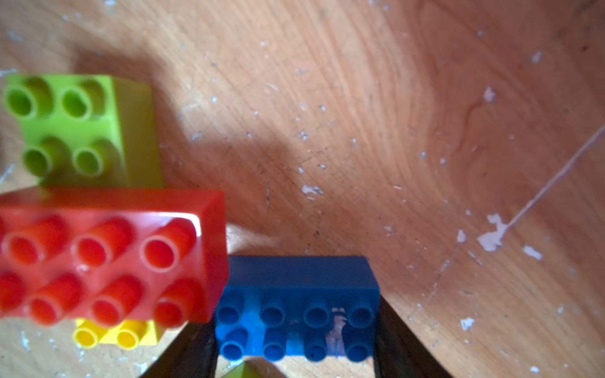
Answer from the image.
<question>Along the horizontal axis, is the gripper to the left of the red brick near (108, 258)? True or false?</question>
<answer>false</answer>
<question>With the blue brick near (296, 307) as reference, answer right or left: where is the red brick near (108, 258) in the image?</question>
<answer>left</answer>
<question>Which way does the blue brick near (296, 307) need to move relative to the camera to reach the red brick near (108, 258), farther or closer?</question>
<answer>closer</answer>
